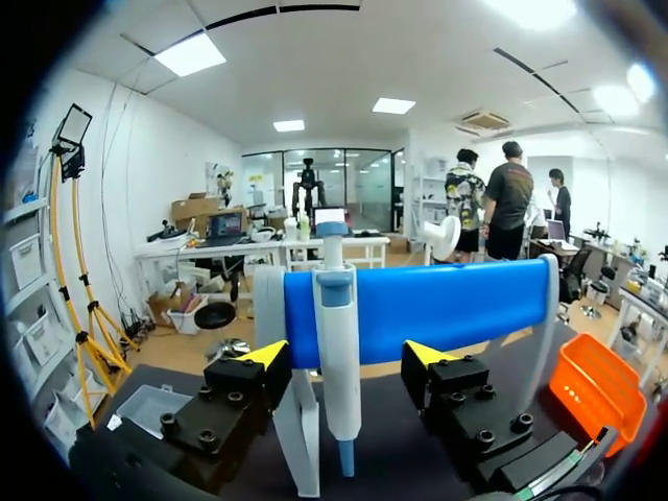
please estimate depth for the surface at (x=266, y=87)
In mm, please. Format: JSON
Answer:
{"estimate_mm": 2117}
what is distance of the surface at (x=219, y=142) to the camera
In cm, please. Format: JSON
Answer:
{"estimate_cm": 356}
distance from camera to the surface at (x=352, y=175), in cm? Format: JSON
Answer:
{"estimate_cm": 549}
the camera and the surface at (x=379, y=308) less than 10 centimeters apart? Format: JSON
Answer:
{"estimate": false}
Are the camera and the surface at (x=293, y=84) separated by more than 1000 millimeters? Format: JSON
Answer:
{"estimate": true}
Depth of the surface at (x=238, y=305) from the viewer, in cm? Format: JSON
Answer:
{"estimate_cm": 218}
